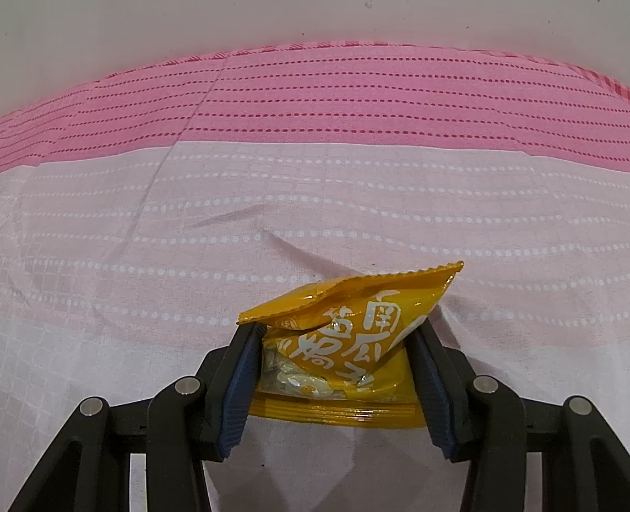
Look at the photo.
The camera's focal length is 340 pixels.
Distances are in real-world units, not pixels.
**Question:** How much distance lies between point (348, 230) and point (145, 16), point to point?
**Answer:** 12.2 inches

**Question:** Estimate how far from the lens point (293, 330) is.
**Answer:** 4.1 inches

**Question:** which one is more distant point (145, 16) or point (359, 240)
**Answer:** point (145, 16)

